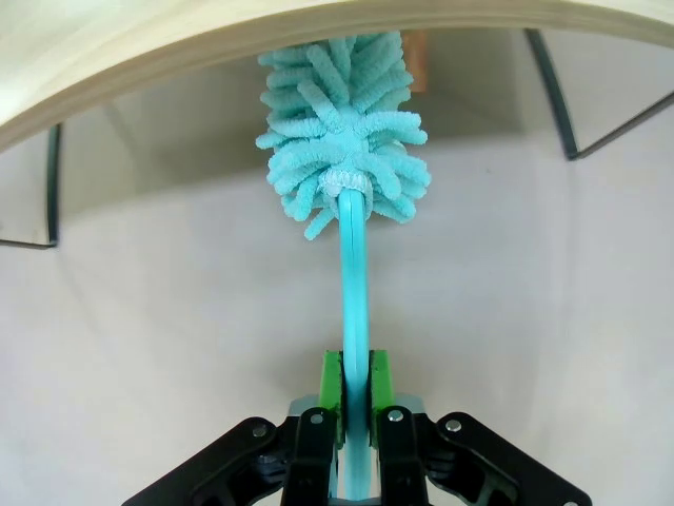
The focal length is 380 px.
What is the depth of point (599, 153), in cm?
21.8
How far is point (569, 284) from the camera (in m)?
0.219
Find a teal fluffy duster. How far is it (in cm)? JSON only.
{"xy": [338, 132], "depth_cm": 13.4}
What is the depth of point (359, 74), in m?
0.137
